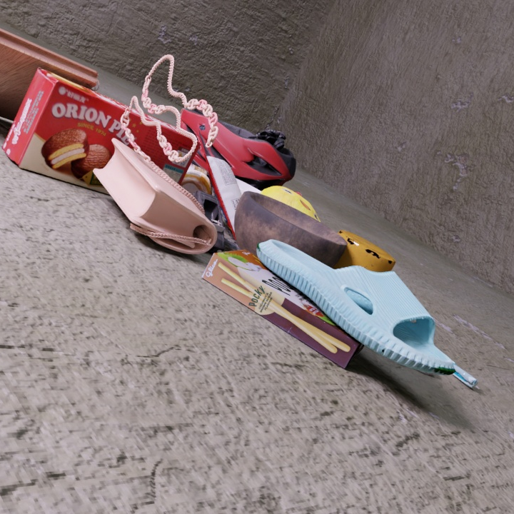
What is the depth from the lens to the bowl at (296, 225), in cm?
91.1
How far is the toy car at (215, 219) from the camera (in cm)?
86.5
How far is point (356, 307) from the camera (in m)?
0.700
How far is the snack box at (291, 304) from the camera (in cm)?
74.9
